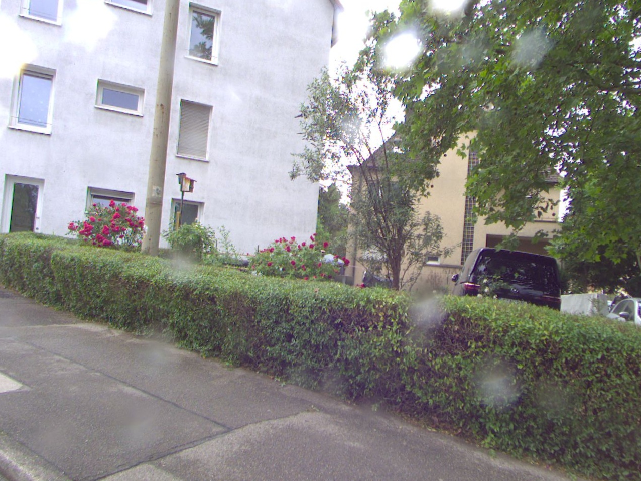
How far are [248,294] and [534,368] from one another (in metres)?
3.06

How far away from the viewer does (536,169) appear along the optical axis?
7.60 meters

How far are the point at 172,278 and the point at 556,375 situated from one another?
4.62 metres

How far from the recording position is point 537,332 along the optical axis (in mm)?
3571

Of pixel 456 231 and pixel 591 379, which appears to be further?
pixel 456 231

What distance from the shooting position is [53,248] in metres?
8.84

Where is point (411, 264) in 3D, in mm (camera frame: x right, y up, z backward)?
(1336, -339, -7193)

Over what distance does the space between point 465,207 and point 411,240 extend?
20.1 m

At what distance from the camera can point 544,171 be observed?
7855 mm

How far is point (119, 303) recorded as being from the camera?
7153 mm

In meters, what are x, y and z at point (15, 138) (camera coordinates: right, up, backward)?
(-7.61, 2.43, -12.70)

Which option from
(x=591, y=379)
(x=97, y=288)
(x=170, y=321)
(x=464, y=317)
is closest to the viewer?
(x=591, y=379)

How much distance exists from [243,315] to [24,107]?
11.0m

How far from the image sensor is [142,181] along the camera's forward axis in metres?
13.8

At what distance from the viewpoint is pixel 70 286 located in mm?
8165

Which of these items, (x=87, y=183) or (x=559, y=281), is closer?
(x=559, y=281)

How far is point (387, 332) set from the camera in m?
4.35

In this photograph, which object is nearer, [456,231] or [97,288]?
[97,288]

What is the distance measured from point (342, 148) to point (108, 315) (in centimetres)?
427

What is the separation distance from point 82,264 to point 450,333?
19.3ft

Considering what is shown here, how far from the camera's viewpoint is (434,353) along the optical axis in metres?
4.16

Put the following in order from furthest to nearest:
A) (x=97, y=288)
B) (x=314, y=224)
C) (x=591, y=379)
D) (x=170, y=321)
(x=314, y=224)
(x=97, y=288)
(x=170, y=321)
(x=591, y=379)

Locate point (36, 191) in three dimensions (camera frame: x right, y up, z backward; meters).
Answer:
(-8.60, 1.43, -15.34)
